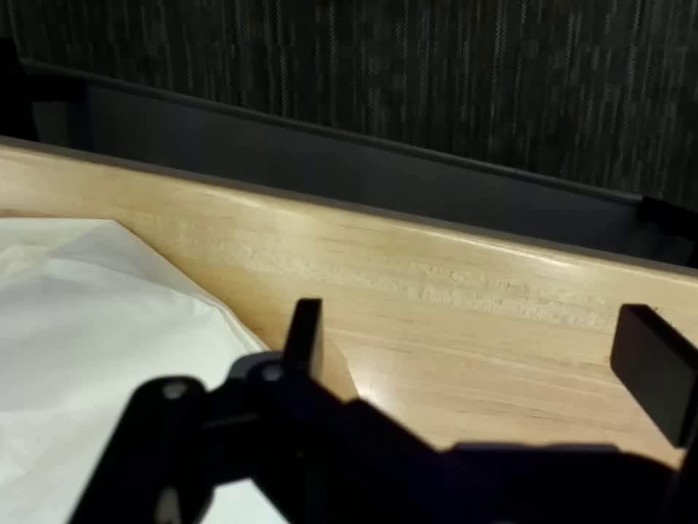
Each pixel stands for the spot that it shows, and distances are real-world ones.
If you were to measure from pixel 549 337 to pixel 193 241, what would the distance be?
0.265 metres

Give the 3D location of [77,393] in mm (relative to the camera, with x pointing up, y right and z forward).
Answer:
(-92, -189, 383)

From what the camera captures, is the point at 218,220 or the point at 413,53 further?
the point at 413,53

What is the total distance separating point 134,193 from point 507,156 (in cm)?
101.1

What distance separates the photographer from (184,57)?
119.4cm

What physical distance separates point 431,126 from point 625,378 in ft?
3.655

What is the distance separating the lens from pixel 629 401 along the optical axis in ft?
1.315

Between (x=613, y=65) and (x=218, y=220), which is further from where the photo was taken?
(x=613, y=65)

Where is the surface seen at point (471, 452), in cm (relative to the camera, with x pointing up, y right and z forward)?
(-3.2, 2.0, 8.8)

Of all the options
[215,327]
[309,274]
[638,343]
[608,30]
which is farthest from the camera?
[608,30]

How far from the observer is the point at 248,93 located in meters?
1.208

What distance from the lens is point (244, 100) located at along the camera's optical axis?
1212mm

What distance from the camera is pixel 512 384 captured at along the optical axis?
1.309 feet

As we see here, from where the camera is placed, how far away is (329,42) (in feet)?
3.830

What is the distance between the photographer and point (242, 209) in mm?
366

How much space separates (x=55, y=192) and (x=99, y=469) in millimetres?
329

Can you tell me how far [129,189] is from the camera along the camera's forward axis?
0.364 m

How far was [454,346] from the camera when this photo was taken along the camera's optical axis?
39.2cm

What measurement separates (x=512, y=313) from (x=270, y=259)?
178mm

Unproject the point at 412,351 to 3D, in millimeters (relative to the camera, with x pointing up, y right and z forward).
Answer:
(-67, 47, 393)

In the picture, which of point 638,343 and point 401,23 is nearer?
point 638,343

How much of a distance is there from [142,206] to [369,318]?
0.174 metres

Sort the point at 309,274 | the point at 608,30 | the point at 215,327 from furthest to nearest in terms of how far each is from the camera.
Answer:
the point at 608,30
the point at 309,274
the point at 215,327
